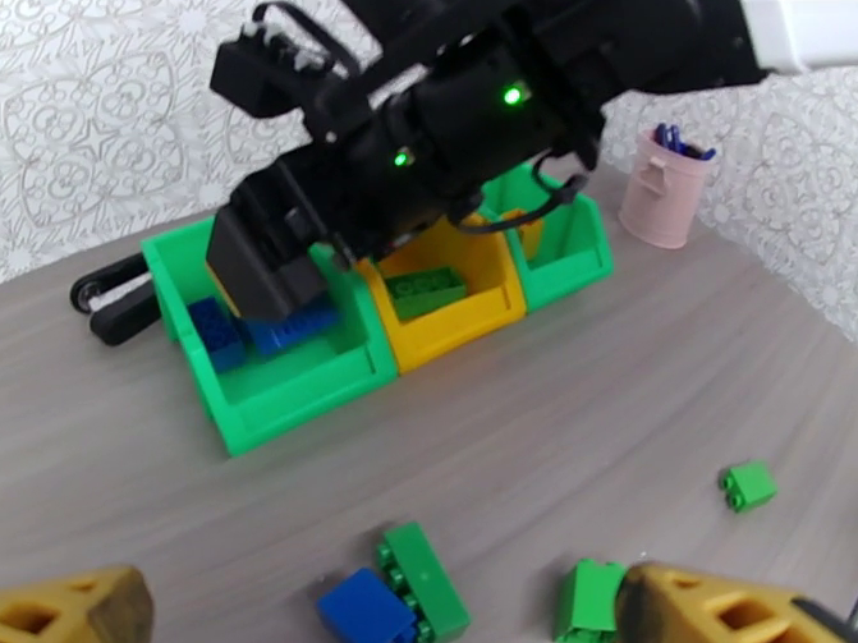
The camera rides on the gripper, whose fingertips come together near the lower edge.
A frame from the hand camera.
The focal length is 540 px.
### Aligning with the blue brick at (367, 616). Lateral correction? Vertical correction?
Left 5 millimetres and down 137 millimetres.

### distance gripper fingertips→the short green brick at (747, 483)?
337 millimetres.

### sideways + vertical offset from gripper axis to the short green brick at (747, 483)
Right 264 millimetres and down 137 millimetres.

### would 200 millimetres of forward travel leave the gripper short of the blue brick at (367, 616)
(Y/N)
N.

